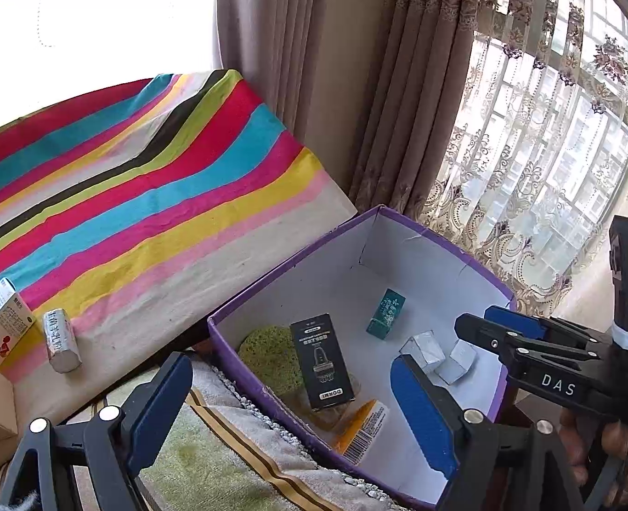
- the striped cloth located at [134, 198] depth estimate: 332 mm
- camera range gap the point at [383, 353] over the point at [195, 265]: 86 mm
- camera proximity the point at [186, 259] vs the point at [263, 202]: the point at [186, 259]
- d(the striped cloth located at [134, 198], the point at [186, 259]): 161 mm
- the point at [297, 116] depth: 703 mm
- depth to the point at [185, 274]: 249 mm
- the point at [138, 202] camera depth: 326 mm
